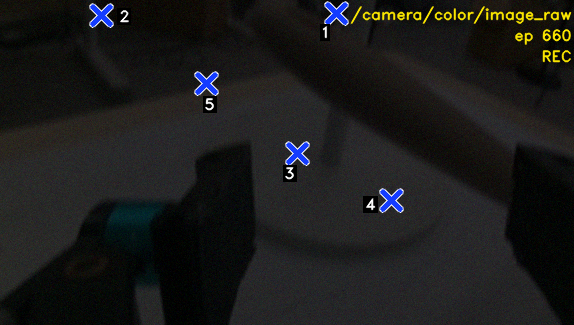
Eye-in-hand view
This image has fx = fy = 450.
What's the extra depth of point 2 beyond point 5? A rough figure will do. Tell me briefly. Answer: Around 48 cm deeper.
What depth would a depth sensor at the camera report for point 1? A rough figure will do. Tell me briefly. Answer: Point 1 sits about 259 cm away.
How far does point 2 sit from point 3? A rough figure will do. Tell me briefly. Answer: Roughly 234 cm.
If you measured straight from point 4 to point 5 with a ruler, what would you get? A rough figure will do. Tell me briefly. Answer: Around 166 cm, point to point.
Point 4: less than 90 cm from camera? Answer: yes
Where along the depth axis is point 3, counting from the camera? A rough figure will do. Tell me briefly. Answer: Depth: 39 cm.
